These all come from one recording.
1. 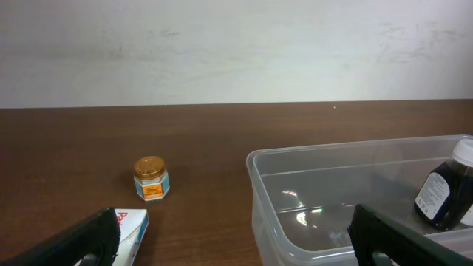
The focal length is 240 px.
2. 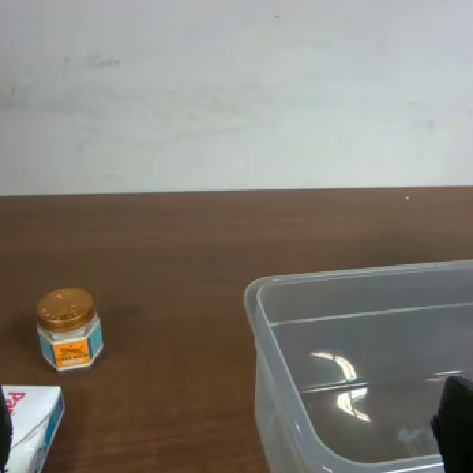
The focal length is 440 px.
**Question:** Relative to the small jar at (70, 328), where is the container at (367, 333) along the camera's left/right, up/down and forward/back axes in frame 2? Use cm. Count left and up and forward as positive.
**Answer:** [-20.2, -0.1, -0.9]

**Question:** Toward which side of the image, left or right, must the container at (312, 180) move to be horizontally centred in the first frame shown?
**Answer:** left

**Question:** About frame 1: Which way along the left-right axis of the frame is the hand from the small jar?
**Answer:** right

